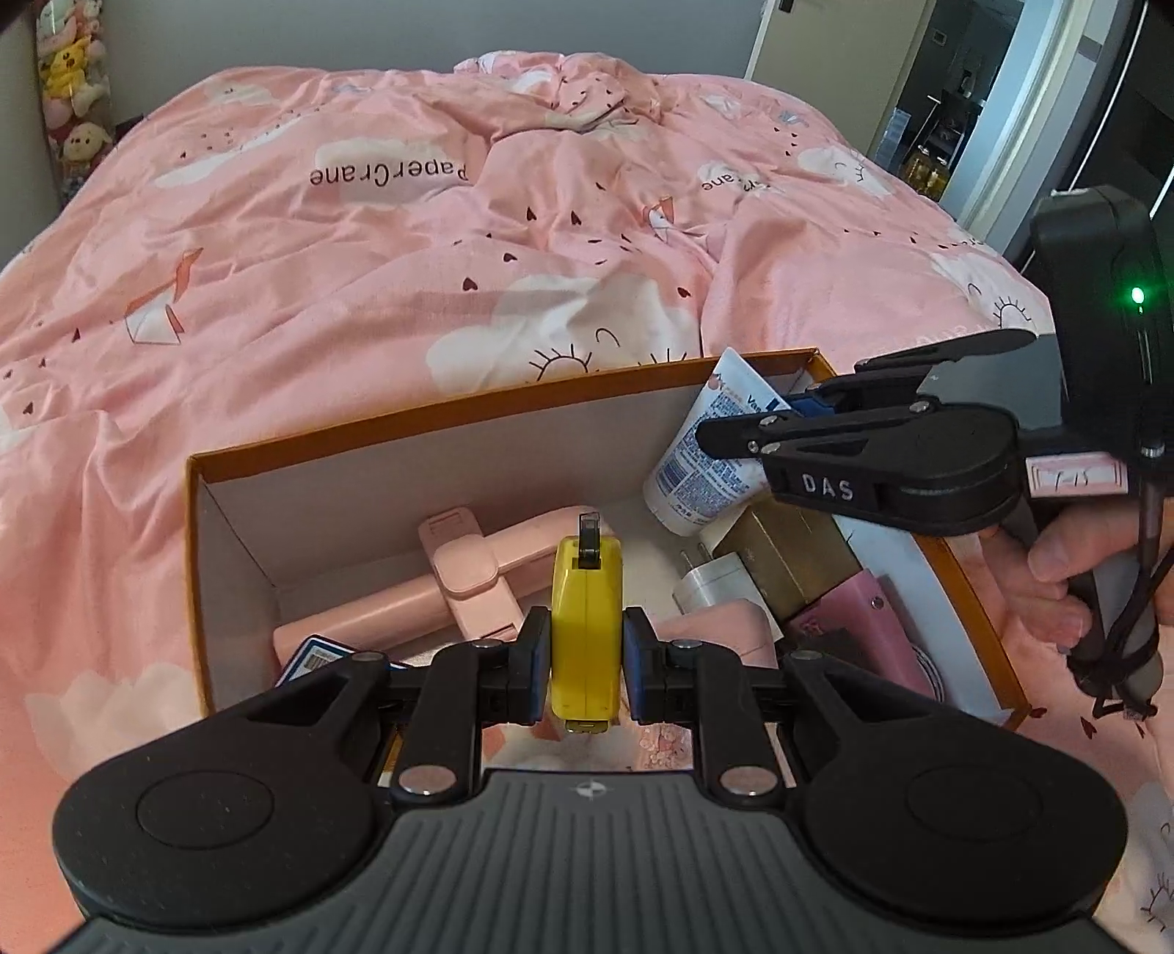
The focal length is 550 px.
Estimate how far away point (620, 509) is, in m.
0.318
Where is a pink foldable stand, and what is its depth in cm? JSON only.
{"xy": [478, 565], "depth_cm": 24.4}
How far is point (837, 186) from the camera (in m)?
0.759
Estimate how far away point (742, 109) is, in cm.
95.1
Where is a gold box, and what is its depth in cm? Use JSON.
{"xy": [785, 557], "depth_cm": 26.3}
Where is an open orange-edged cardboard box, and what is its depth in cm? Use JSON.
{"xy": [439, 410], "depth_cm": 19.7}
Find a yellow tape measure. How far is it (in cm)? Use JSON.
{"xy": [585, 624], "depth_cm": 13.7}
